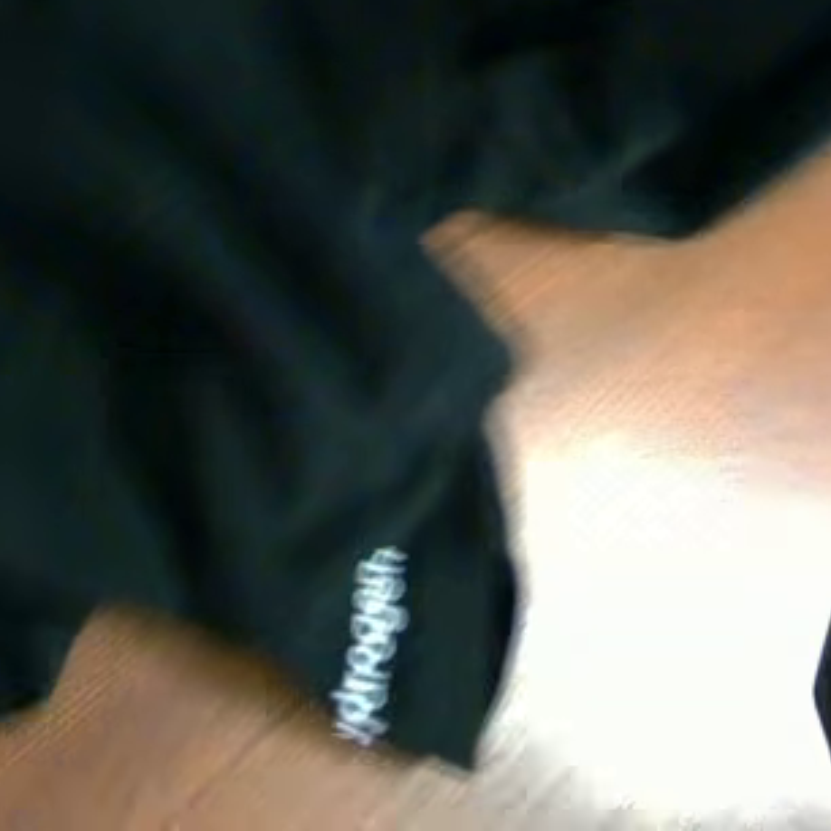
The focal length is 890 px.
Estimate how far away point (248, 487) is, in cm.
20.3
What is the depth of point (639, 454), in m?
0.29
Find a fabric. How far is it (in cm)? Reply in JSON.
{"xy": [12, 351], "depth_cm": 19.0}
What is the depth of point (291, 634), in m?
0.20
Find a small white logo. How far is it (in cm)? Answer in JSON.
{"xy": [381, 574], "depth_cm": 21.6}
